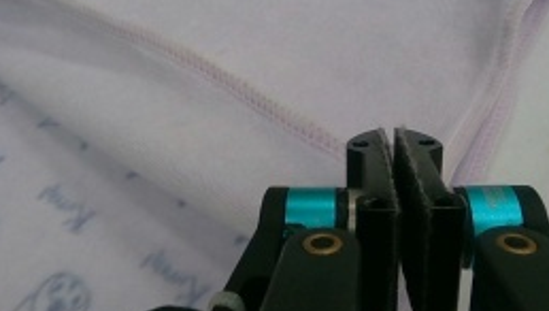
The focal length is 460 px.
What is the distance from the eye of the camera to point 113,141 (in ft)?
0.599

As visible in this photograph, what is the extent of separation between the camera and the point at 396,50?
0.177 meters

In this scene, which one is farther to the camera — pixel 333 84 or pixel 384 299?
pixel 333 84

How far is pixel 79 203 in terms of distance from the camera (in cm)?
18.3

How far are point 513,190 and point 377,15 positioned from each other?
0.128 metres

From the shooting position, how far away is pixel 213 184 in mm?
157

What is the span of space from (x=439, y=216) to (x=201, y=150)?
108 millimetres

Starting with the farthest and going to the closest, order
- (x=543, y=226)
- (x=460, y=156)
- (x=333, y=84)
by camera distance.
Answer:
(x=333, y=84) > (x=460, y=156) > (x=543, y=226)

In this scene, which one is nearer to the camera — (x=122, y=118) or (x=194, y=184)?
(x=194, y=184)

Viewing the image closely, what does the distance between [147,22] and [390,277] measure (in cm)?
16.6

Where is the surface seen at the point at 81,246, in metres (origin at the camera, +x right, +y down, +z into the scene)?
(-0.067, 0.032, 0.174)

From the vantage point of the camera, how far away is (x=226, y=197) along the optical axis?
0.153 metres

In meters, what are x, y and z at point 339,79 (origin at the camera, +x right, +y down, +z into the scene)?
(0.025, -0.029, 0.175)

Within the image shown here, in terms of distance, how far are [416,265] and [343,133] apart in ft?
0.281

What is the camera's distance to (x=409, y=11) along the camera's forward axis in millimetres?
186

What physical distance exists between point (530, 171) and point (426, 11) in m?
0.079

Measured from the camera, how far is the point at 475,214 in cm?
7.6

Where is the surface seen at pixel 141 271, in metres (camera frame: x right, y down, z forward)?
(-0.042, 0.038, 0.158)

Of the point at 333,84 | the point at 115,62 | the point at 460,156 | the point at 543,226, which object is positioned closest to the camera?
the point at 543,226

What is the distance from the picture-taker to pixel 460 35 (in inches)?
6.83

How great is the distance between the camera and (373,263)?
80mm

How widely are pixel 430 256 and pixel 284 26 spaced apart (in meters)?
0.142

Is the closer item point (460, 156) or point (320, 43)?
point (460, 156)
